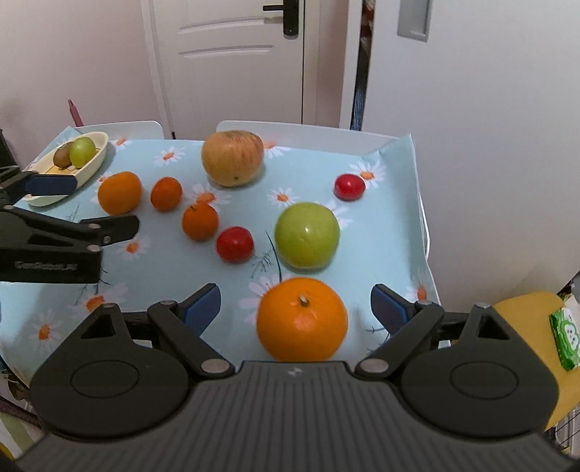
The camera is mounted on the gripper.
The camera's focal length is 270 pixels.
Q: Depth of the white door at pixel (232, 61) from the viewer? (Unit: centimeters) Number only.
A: 109.1
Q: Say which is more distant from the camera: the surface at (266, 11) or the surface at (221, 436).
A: surface at (266, 11)
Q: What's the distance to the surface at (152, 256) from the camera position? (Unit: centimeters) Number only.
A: 24.2
